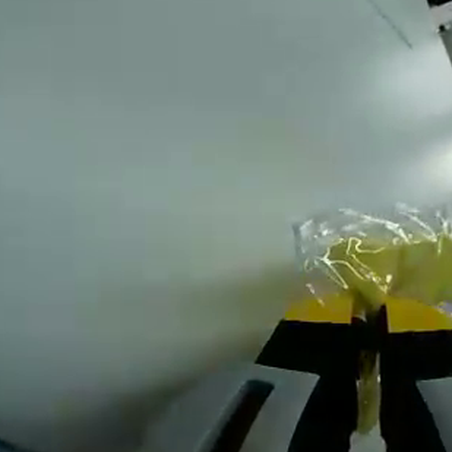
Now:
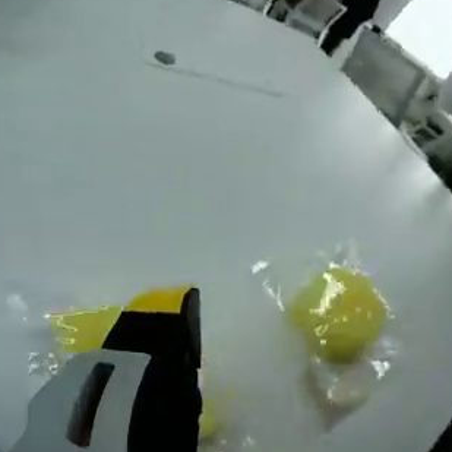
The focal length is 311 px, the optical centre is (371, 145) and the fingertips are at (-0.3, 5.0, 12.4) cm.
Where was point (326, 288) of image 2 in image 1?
[438, 246]
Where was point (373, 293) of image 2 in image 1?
out of view
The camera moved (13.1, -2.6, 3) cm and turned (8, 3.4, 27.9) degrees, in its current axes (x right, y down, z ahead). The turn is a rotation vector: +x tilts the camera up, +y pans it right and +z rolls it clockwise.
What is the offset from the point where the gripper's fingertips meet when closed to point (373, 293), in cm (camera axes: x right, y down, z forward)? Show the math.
Same point in image 1: out of view, so can't triangulate
Depth by eye: about 27.3 cm
Right of the camera: about 0.2 cm
Down from the camera: about 14.1 cm
Offset = (right, down, depth) - fingertips = (0.2, 14.1, 27.3) - (-0.3, 5.0, 12.4) = (0.5, 9.1, 14.9) cm
Between the fingers? no
